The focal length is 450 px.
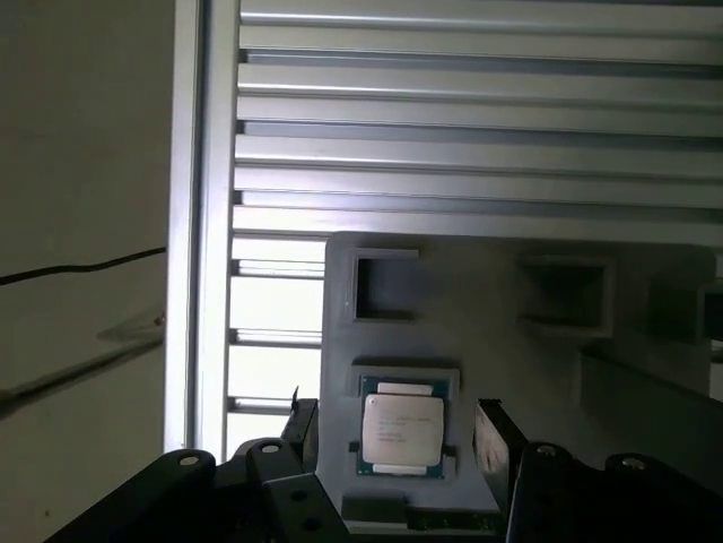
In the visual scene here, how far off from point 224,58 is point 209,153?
0.054 meters

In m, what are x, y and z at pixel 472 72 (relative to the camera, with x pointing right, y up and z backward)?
(0.062, 0.114, -0.249)

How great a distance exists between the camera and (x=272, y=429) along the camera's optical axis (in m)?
0.257

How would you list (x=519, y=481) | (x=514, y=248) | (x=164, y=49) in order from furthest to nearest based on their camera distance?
(x=164, y=49)
(x=514, y=248)
(x=519, y=481)

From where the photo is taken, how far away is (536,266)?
0.806 ft

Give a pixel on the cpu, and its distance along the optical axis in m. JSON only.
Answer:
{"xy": [404, 431], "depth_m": 0.235}

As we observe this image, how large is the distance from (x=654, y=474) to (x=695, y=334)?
0.480 ft

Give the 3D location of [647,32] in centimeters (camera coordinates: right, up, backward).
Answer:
(15.9, 13.6, -24.6)

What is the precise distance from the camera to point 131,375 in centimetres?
108.5

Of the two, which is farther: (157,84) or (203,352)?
(157,84)

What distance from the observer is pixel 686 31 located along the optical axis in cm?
24.6

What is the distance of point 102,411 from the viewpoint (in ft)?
3.584

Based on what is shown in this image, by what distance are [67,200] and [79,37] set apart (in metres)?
0.391

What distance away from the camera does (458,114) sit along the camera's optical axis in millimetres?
250

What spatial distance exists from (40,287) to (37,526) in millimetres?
605

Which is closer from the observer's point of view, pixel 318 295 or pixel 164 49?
pixel 318 295

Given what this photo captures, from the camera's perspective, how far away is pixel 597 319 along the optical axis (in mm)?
214

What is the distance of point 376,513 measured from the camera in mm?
239
